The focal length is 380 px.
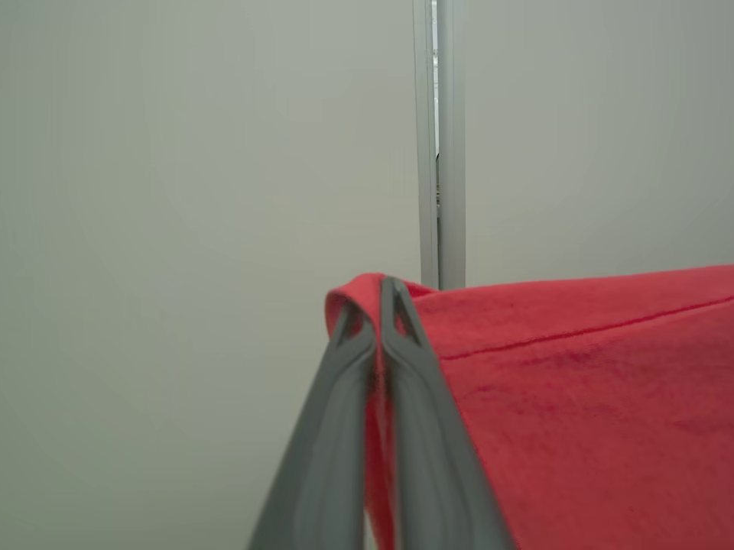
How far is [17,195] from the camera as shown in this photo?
0.43 metres

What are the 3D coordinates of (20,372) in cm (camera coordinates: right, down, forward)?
(-41.6, 11.7, 45.7)

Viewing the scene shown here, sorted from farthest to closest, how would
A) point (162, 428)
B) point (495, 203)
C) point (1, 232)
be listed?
point (495, 203) → point (162, 428) → point (1, 232)

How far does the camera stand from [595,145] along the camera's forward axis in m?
0.57

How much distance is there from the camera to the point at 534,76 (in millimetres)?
534

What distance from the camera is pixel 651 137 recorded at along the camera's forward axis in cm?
57.9

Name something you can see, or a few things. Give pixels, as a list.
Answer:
- garment [625,398]

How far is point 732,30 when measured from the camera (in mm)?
544

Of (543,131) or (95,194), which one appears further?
(543,131)

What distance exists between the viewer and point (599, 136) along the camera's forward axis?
56.8 centimetres

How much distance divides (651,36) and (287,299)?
69.3 centimetres

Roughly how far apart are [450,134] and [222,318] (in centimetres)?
41.6

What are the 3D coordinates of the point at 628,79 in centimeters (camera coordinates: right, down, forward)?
(41.5, -31.1, 55.0)

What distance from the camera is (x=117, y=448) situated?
494 mm

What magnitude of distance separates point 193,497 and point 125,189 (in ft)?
1.39

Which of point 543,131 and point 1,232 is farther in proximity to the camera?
point 543,131

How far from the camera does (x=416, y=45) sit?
1.679 ft

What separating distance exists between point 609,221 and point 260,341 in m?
0.59
